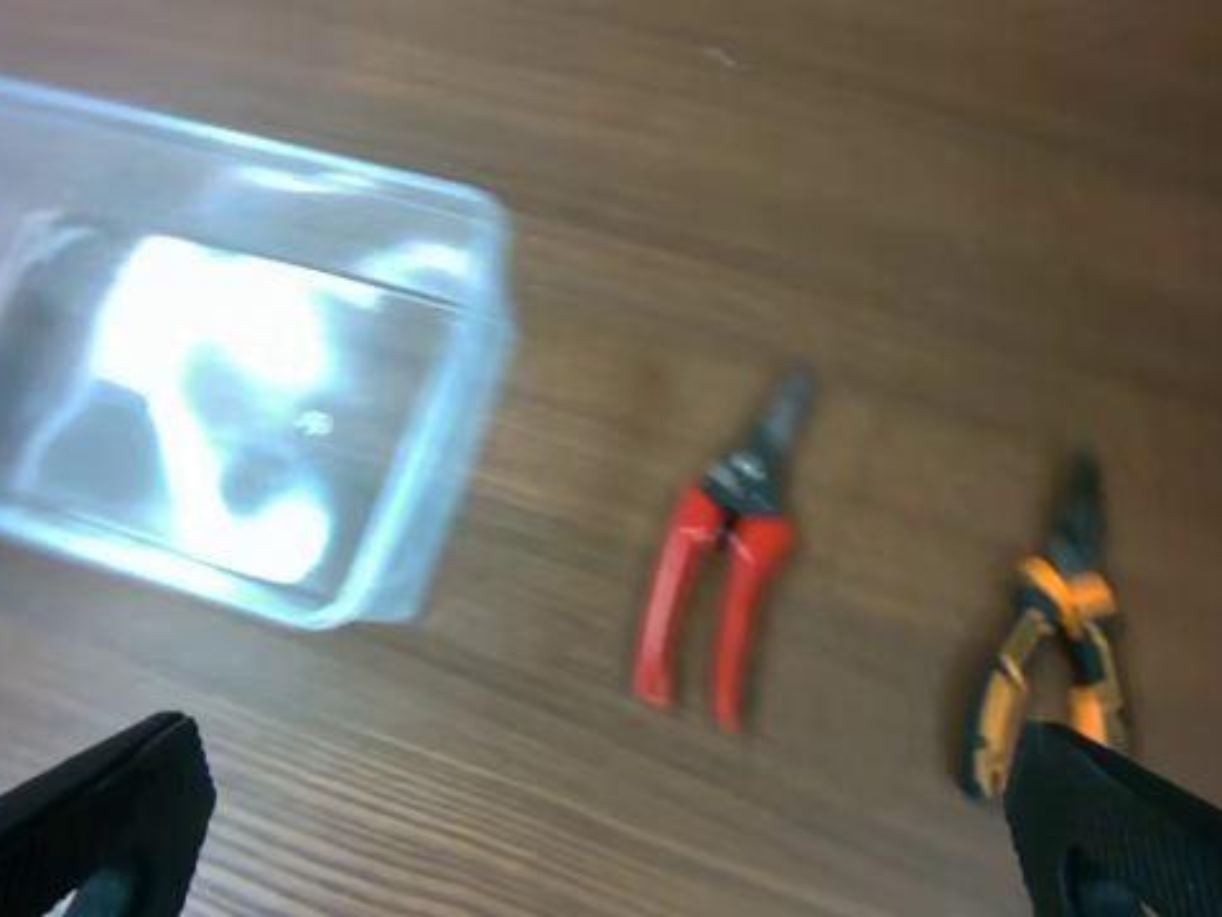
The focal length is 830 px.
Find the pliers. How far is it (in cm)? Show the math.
Location: (729, 520)
Endpoints: (672, 522), (784, 555)
Span in the image = sqrt((784 - 672)**2 + (555 - 522)**2) = 117 px
Actual span ~ 5.3 cm
Distance from the camera = focal length * actual span / span in the image = 830 * 5.3 / 117 = 37.6 cm
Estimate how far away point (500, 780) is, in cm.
36.0
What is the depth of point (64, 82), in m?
0.493
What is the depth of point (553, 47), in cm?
47.6
